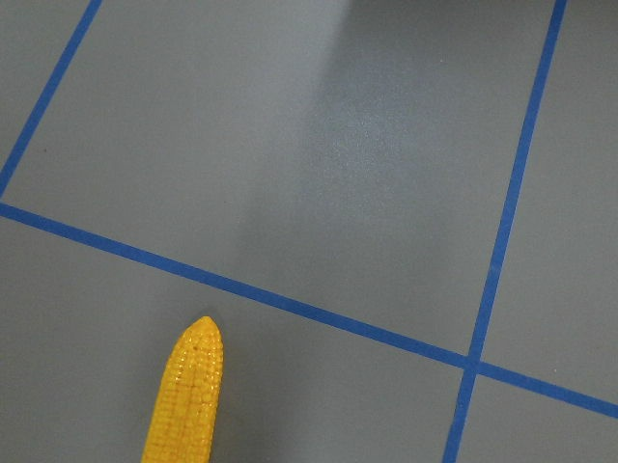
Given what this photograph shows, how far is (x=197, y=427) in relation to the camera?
28.6cm

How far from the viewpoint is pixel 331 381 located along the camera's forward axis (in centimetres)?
33.7

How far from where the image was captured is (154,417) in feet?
0.94

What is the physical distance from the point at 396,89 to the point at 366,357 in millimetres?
228

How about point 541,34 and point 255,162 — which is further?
point 541,34

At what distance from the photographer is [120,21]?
1.273ft

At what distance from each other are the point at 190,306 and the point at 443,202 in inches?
8.67

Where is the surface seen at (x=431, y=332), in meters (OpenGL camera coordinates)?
(0.095, -0.080, -0.348)

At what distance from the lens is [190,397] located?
0.29 m

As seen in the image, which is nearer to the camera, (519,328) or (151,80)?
(519,328)

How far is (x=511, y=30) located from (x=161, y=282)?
378mm

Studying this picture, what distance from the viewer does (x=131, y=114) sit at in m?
0.37

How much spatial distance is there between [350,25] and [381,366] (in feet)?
0.96

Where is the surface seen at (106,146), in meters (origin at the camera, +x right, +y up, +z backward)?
(-0.166, 0.069, -0.365)

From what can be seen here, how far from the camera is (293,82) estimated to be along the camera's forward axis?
15.13 inches

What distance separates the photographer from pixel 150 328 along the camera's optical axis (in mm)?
338

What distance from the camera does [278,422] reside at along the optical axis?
33.0 centimetres

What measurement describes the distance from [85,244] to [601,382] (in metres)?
0.42

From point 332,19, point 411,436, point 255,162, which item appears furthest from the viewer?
point 332,19

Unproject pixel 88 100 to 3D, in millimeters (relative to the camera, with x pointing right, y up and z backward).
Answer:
(-185, 108, -372)

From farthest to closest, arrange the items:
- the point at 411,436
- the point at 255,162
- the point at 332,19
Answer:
the point at 332,19, the point at 255,162, the point at 411,436

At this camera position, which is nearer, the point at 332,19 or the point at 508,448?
the point at 508,448

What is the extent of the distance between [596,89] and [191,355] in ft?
1.34
